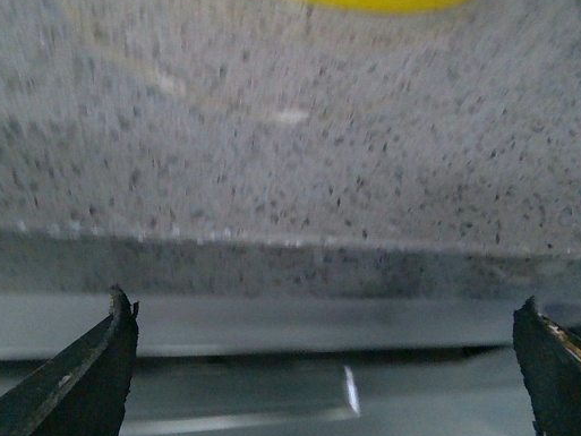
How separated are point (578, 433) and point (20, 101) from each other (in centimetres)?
14.5

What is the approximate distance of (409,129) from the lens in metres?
0.151

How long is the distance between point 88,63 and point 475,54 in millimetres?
146

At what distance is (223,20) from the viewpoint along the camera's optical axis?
0.510 ft

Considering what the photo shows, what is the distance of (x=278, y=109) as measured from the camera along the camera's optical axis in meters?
0.140

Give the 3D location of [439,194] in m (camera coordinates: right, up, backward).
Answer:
(0.046, 0.007, -0.139)

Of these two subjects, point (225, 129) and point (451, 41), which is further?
point (451, 41)

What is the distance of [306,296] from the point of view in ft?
0.404

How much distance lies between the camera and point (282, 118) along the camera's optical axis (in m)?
0.139

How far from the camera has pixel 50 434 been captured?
0.066 metres

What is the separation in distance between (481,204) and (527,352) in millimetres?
57

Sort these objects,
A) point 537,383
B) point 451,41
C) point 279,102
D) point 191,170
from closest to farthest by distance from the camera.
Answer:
1. point 537,383
2. point 191,170
3. point 279,102
4. point 451,41

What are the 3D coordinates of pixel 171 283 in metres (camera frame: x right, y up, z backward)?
(-0.030, -0.017, -0.113)

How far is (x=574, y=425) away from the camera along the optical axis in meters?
0.082

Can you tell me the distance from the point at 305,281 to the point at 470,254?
0.143 feet

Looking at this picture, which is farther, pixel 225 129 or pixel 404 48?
pixel 404 48

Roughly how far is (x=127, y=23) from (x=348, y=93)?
0.074 meters

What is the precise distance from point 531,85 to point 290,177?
0.122 m

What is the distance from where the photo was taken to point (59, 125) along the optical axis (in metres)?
0.116

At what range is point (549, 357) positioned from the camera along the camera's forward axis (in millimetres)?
88

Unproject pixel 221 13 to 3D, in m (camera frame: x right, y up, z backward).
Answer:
(-0.024, 0.071, -0.157)

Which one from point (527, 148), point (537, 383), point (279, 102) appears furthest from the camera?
point (527, 148)

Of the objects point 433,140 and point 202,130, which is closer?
point 202,130
